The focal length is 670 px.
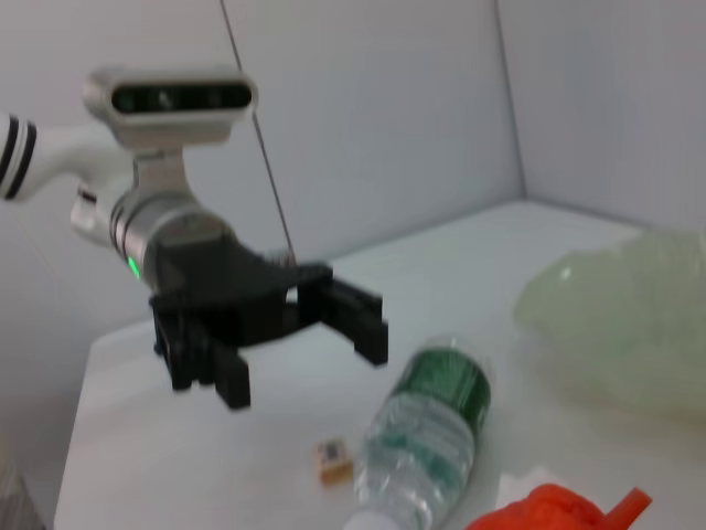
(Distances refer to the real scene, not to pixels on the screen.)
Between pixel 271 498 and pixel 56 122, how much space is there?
552 millimetres

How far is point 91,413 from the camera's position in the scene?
602mm

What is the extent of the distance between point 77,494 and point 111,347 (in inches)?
11.97

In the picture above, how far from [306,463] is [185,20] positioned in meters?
0.561

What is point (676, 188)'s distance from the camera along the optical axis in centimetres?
65.9

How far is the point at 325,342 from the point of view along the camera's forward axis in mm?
631

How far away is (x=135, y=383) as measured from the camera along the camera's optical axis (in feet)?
2.114

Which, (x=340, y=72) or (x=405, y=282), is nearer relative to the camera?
(x=405, y=282)

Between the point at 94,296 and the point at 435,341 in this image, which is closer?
the point at 435,341

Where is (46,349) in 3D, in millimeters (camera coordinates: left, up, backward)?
(378, -101, -813)

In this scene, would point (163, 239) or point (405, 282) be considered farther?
point (405, 282)

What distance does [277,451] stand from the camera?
469mm

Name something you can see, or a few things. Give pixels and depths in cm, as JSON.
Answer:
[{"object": "bottle", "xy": [424, 431], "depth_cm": 35.1}, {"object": "tiny eraser", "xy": [330, 457], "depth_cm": 42.0}]

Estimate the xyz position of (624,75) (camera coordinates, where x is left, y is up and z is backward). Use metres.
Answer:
(-0.267, 0.192, -0.681)

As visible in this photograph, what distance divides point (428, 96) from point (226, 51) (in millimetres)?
265

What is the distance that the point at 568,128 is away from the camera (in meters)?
0.804

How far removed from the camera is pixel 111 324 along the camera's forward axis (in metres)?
0.829

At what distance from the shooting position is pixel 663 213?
27.12 inches
